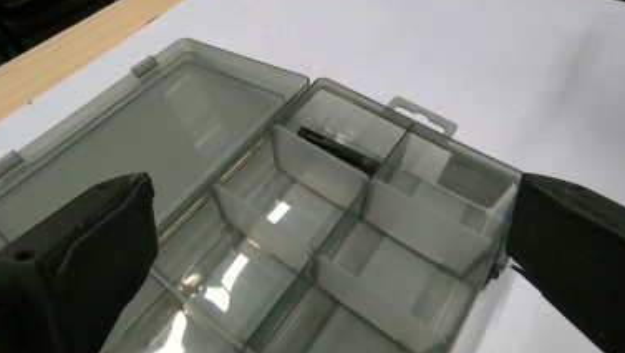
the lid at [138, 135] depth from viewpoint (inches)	10
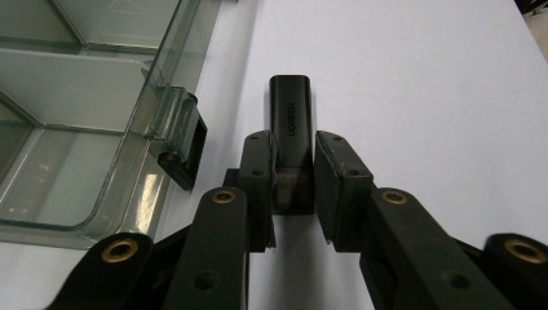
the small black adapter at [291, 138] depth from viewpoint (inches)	4
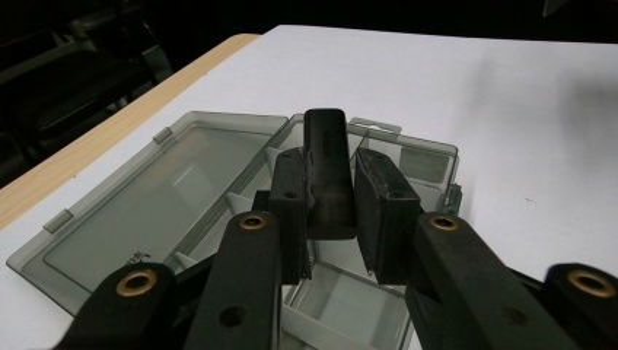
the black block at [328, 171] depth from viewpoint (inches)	4
